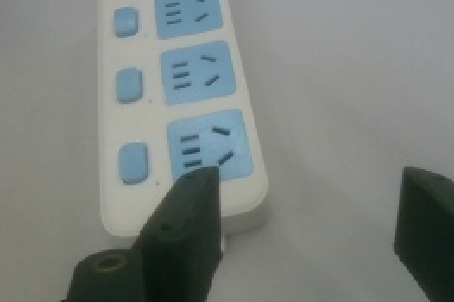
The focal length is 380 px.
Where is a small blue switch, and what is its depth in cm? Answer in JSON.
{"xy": [132, 152], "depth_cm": 16.3}
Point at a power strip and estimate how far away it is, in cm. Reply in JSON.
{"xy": [175, 113], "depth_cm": 17.2}
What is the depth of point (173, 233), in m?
0.072
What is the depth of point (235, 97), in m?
0.175
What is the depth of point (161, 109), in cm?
17.4
